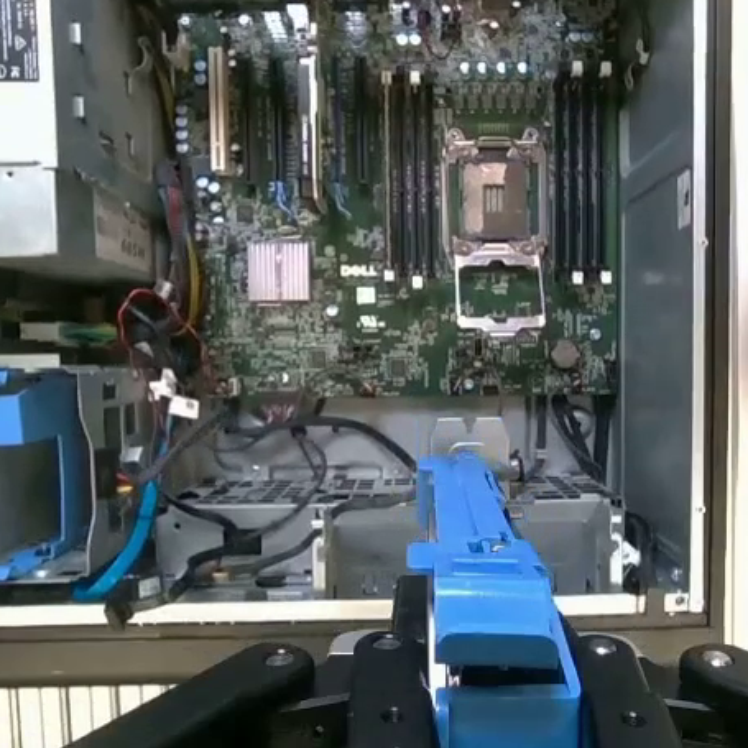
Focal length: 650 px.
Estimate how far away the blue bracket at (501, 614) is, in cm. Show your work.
Actual size ≈ 2.1 cm
Edge pixels: (432, 626), (554, 605)
Size in the image = √((554 - 432)² + (626 - 605)²) = 124 px
Depth = focal length · actual size / size in the image = 650 · 2.1 / 124 = 11.0 cm
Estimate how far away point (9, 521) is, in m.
0.39
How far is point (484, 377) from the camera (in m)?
0.49
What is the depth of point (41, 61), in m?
0.33
